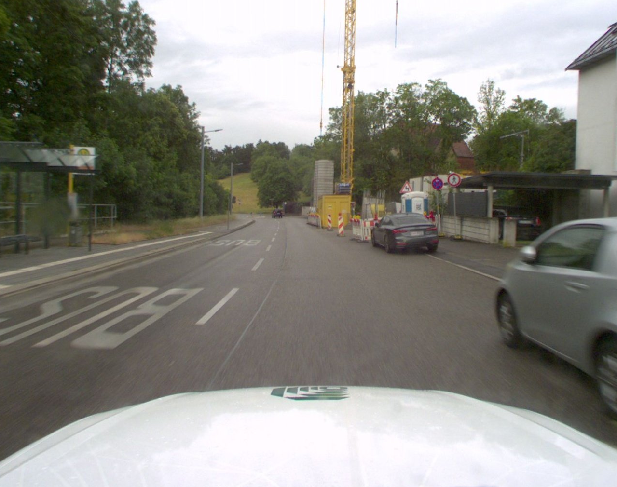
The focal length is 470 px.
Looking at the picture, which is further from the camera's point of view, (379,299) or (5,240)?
(5,240)

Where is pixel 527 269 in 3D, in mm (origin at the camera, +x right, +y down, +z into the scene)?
(2221, 255, 4827)

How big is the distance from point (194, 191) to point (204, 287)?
37.0 m

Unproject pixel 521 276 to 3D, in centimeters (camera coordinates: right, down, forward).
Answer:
(221, 32, 495)

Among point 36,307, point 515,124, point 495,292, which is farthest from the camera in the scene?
point 515,124

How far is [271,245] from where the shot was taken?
20.3 metres

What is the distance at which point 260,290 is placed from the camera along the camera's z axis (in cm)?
893

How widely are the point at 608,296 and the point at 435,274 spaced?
7609 mm

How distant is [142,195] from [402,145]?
40156 millimetres

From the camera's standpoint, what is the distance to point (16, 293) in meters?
7.78

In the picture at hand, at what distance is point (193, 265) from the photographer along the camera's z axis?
12.8 metres

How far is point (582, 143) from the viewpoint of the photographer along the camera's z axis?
22428 mm

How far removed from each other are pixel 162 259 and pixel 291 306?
815cm

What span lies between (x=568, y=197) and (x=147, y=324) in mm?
22213

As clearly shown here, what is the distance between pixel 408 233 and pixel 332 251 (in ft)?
9.29

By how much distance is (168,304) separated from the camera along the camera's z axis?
300 inches

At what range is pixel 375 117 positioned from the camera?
5407 centimetres

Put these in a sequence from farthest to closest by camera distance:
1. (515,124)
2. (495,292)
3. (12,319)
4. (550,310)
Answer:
(515,124) > (12,319) > (495,292) > (550,310)

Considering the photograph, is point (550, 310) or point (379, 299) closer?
point (550, 310)

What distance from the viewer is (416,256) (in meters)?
15.5

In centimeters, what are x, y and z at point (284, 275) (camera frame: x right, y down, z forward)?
(-59, 72, 1116)

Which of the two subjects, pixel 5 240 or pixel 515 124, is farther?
pixel 515 124

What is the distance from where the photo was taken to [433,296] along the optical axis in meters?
8.31
